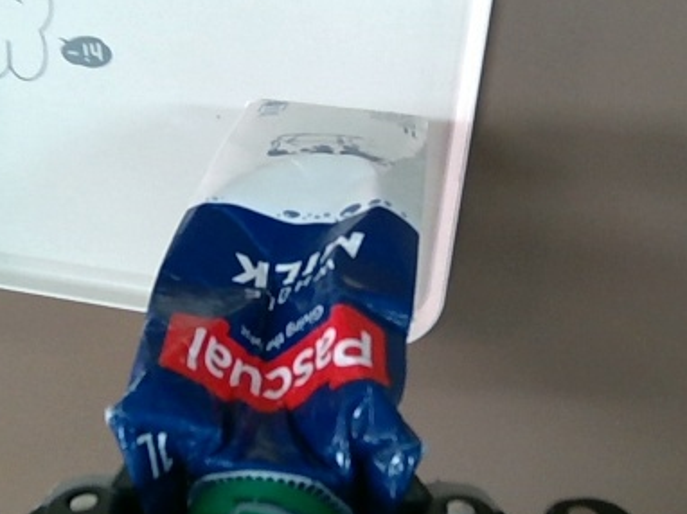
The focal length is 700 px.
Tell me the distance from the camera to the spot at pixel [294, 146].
I'd say 221 millimetres.
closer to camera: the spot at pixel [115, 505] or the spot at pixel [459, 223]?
The nearer one is the spot at pixel [115, 505].
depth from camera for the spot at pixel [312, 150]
Around 217 millimetres.
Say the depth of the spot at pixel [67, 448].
Roughly 460 millimetres.
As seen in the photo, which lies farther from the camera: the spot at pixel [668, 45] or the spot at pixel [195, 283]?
The spot at pixel [668, 45] is the farther one.
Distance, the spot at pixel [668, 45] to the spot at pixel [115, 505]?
Roughly 311 millimetres.
